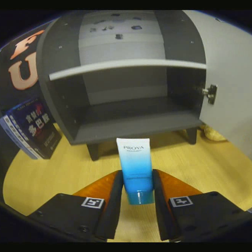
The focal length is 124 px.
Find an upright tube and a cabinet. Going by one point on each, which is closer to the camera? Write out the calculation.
Upright tube: at (135, 168), depth ≈ 14.2 cm
Cabinet: at (127, 115), depth ≈ 50.0 cm
Depths: 14.2 < 50.0
Closer: upright tube
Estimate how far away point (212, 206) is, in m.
0.06
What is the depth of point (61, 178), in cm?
37.4
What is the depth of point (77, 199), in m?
0.07
